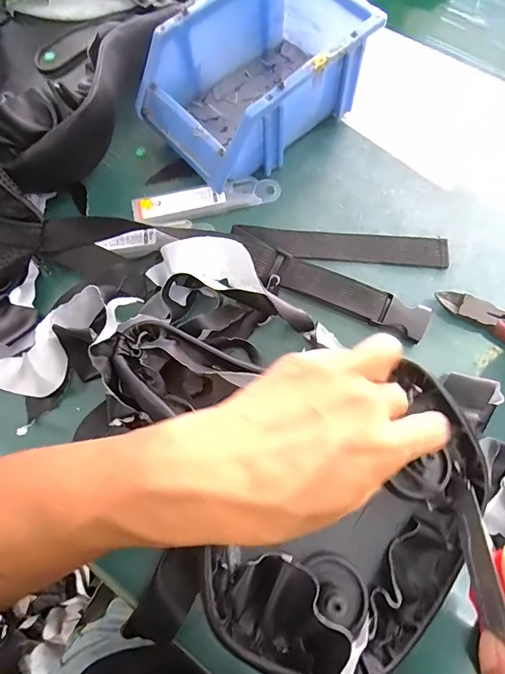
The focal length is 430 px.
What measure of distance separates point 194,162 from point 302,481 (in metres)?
0.290

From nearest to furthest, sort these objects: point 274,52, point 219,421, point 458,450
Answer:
point 219,421 < point 458,450 < point 274,52

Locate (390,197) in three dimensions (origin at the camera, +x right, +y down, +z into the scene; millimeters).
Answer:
(119, -121, 373)

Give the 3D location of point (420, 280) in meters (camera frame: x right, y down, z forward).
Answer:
(0.136, -0.045, 0.347)

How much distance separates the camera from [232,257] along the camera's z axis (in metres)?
0.328

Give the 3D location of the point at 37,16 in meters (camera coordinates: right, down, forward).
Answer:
(-0.189, -0.282, 0.378)

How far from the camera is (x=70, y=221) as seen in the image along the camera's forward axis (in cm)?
35.1

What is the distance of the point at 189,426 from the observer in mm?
181

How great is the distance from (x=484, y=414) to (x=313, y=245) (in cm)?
18.3

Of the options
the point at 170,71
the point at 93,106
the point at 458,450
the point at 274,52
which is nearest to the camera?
the point at 458,450

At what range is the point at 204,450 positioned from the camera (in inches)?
6.65

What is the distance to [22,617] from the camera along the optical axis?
2.089 ft

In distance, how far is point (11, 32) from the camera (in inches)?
15.19

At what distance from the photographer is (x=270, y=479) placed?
0.161 metres

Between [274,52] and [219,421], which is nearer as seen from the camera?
[219,421]

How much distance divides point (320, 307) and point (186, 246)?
0.114m

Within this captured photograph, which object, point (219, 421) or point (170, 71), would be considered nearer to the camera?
point (219, 421)

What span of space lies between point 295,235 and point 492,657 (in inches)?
11.57

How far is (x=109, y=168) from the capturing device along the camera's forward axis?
385mm

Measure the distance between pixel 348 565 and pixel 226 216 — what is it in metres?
0.272

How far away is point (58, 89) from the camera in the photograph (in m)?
0.334

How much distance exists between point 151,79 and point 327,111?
0.157m
